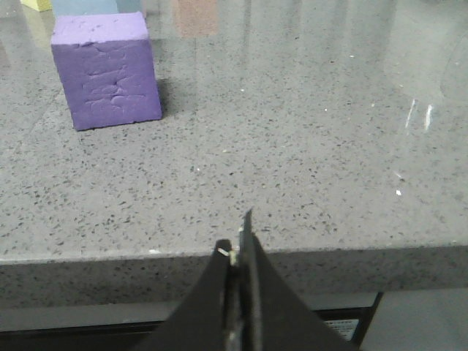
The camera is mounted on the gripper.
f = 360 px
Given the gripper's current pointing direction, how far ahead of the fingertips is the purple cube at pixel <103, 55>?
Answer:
Close to 13.6 centimeters.
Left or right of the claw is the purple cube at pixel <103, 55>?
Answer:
The purple cube at pixel <103, 55>? left.
